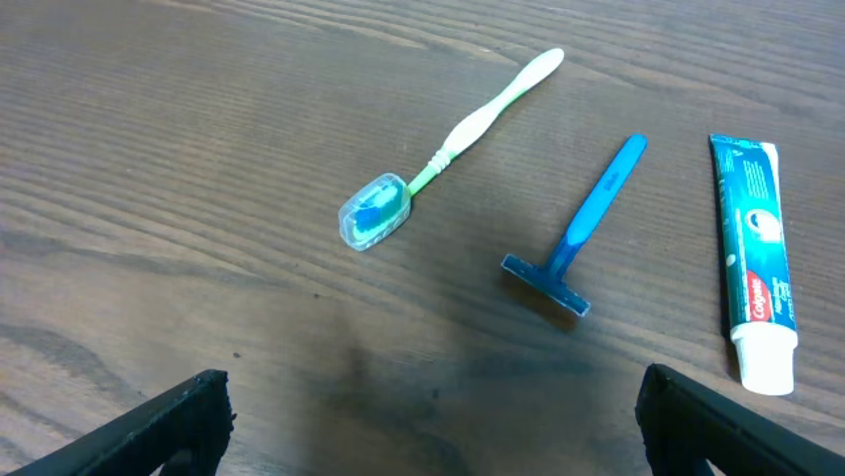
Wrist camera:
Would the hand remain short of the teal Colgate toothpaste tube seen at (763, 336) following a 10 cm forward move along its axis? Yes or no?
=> No
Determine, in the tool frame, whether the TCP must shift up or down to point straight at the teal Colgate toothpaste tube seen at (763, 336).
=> Down
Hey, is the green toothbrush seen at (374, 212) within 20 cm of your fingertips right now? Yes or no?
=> Yes
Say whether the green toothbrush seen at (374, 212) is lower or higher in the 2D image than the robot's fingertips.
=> Higher
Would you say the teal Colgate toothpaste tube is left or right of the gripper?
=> Right
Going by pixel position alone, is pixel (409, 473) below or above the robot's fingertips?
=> Below
